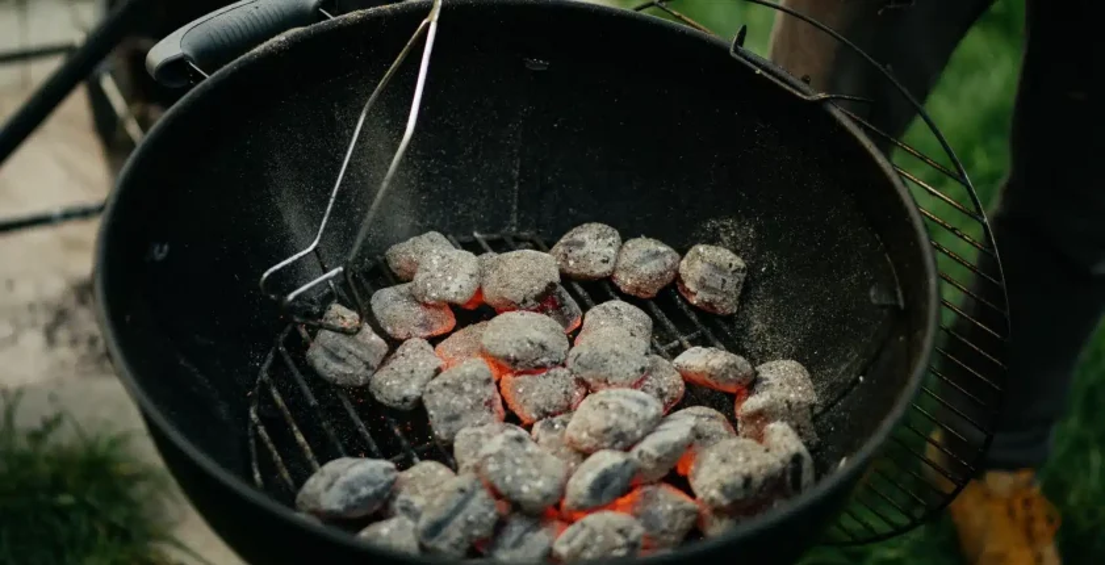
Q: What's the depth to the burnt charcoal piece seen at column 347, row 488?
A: 0.903 m
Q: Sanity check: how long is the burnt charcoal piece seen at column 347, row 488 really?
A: 0.059 m
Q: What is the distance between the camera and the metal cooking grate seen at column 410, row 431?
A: 1.010 m
